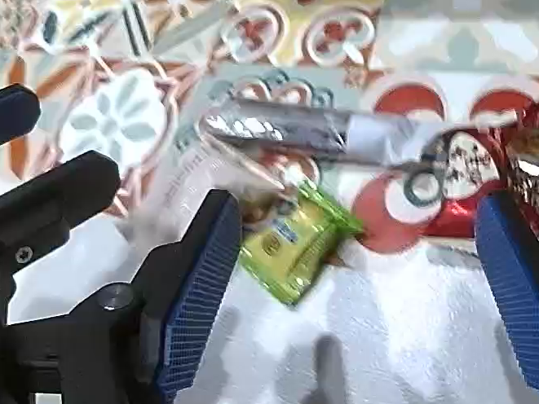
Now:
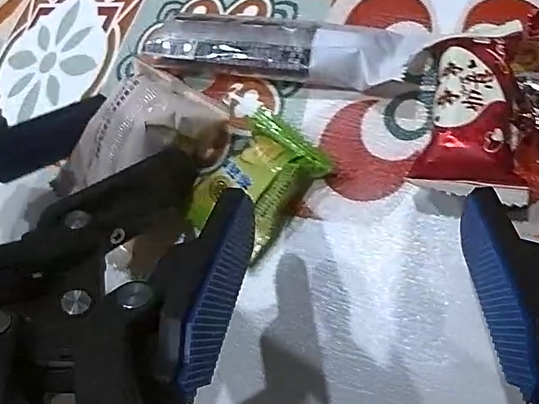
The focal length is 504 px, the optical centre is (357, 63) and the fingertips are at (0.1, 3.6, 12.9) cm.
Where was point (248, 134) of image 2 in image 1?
[294, 200]
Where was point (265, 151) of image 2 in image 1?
[308, 214]
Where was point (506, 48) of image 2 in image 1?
[502, 135]
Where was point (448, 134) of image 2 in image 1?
[454, 203]
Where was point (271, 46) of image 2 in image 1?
[313, 128]
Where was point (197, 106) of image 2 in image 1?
[255, 176]
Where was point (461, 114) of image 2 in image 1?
[465, 188]
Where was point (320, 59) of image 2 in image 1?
[353, 140]
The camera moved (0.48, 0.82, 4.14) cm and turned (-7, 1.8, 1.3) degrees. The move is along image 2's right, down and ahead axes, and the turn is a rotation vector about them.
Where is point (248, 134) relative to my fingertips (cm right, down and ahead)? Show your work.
Match in image 1: (294, 200)
Lens distortion: small
Corrected for the turn = (294, 200) rotated by (7, -1.8, -1.3) degrees = (282, 138)
Parallax in x = 282 - 248 = 34 px
Pixels from centre = 282 - 357 = -75 px
Depth = (focal length · move right - pixels from centre · move ahead) / parallax = (504 · 0.48 - (-75) · 4.14) / 34 = (241.92 - (-310.5)) / 34 = 552.42 / 34 = 16.2 cm
Right of the camera = (x - centre x) · depth / focal length = (248 - 357) · 16.2 / 504 = -3.5 cm
Down from the camera = (y - centre y) · depth / focal length = (134 - 63) · 16.2 / 504 = 2.3 cm
Offset = (right, down, depth) - fingertips = (-3.5, 2.3, 16.2) - (0.1, 3.6, 12.9) = (-3.6, -1.3, 3.3) cm
Between the fingers? no
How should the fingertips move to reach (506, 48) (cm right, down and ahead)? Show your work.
Match in image 1: (502, 135)
Lens distortion: too large to triangulate
Depth by eye ≈ 15.3 cm
Right of the camera ≈ 4.7 cm
Down from the camera ≈ -0.5 cm
Offset = (right, down, depth) - fingertips = (4.7, -0.5, 15.3) - (0.1, 3.6, 12.9) = (4.6, -4.1, 2.4) cm
Between the fingers? no
